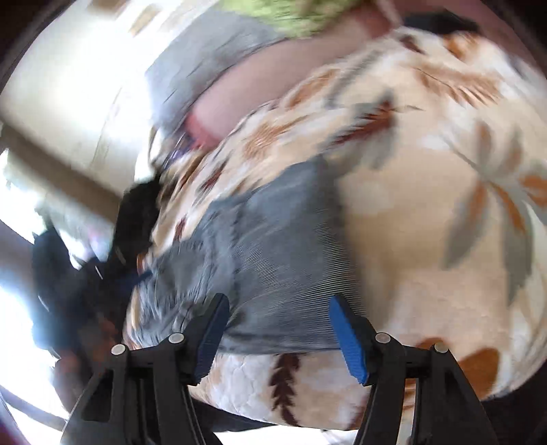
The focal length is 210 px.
Input: In three-dimensional space, how far apart are the point at (x=387, y=239) and the point at (x=335, y=169)?
Output: 10.7 centimetres
Input: Depth of the point at (x=191, y=142) from the viewer?
Output: 69.9 centimetres
Input: Estimate depth: the point at (x=389, y=283).
Output: 12.6 centimetres
Input: In this picture, how far from the camera is the point at (x=404, y=145)?
Output: 16.1 centimetres
Input: Give me the depth of the point at (x=314, y=114).
Output: 30.0 centimetres
